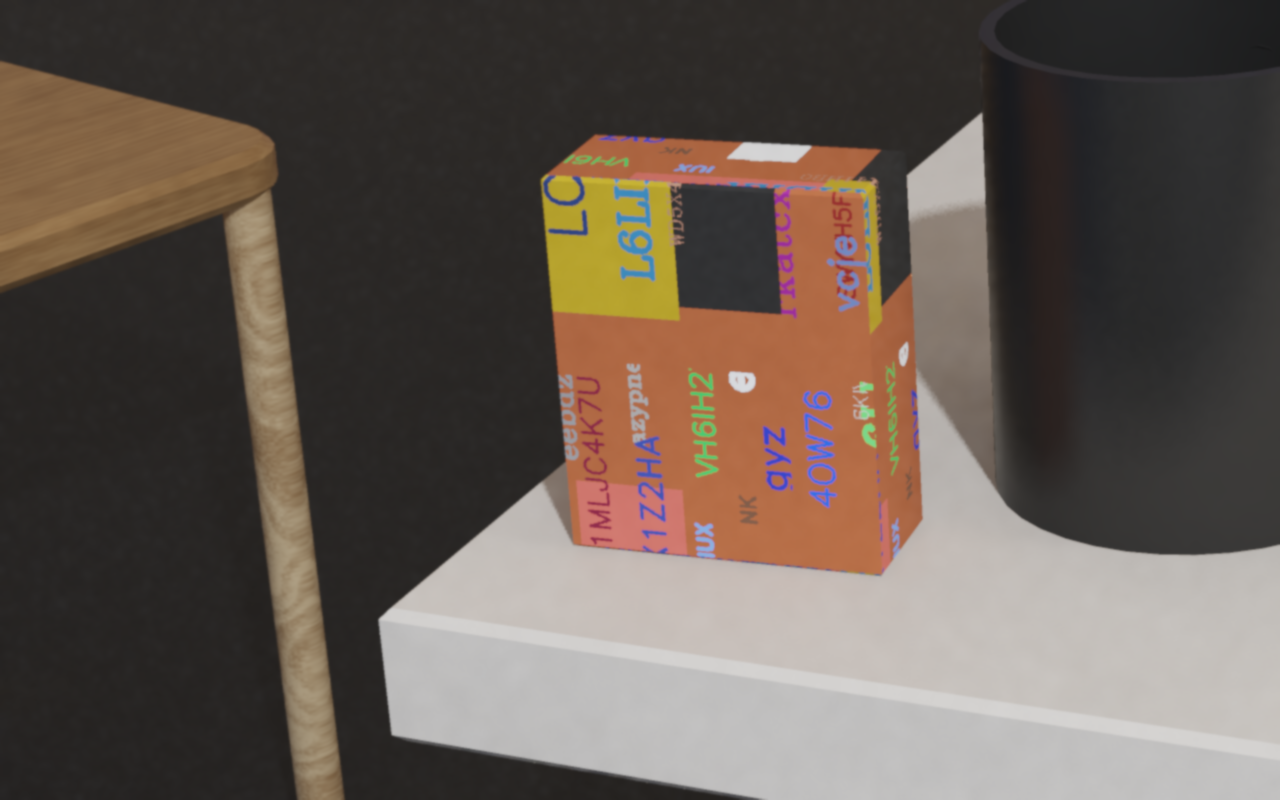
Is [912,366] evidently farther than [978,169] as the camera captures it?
No

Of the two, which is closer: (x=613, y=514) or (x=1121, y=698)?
(x=1121, y=698)

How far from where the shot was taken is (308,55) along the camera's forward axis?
369.0cm

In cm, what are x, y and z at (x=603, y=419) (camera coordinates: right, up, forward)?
(-0.7, -0.4, 68.0)

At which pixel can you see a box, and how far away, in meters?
[736, 350], 0.662 meters

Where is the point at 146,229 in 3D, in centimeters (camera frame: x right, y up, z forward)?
(-26.5, 9.2, 180.8)

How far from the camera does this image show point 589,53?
11.868 ft

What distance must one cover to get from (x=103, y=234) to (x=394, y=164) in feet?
5.014

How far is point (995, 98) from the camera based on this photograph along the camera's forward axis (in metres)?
0.663

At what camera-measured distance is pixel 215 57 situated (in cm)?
371.0

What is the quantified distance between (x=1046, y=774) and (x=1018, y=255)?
0.360ft

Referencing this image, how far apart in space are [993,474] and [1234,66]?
9.9 cm

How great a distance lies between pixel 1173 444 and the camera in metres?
0.661

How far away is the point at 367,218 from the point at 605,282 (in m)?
2.511

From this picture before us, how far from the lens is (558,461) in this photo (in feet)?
8.501

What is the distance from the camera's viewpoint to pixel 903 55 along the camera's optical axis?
11.564 feet

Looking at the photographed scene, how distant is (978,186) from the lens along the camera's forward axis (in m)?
0.886

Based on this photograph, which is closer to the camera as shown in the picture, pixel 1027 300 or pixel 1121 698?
pixel 1121 698
